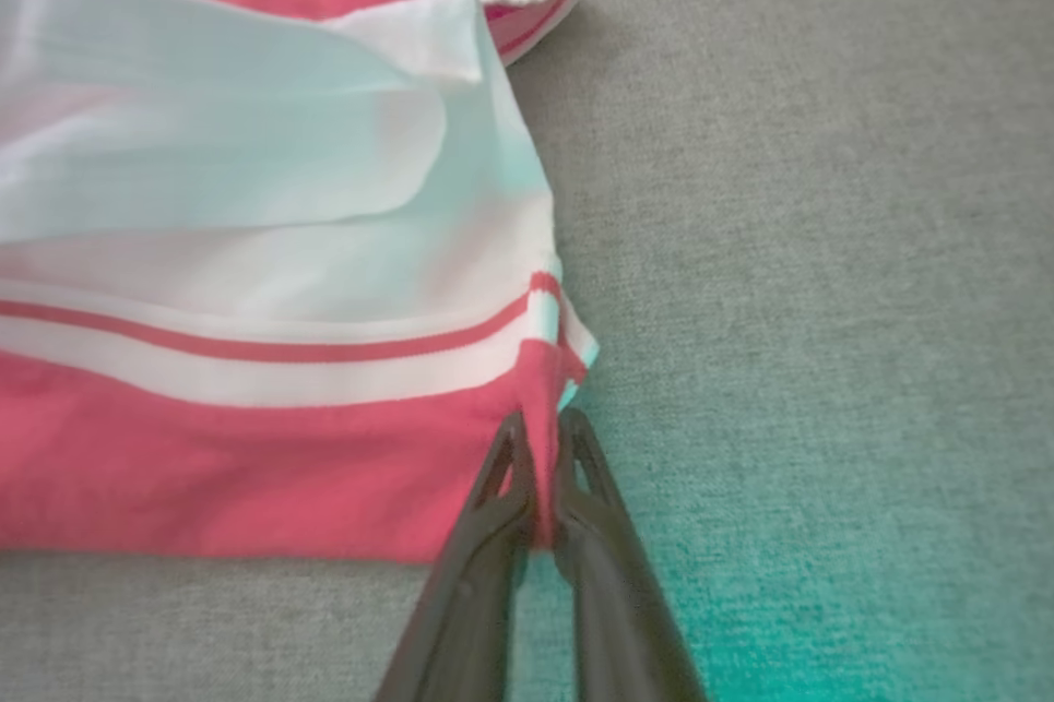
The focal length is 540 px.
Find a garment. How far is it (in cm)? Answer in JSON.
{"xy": [203, 309], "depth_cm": 11.3}
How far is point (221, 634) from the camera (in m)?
0.112
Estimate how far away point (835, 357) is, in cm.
10.8
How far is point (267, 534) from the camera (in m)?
0.112
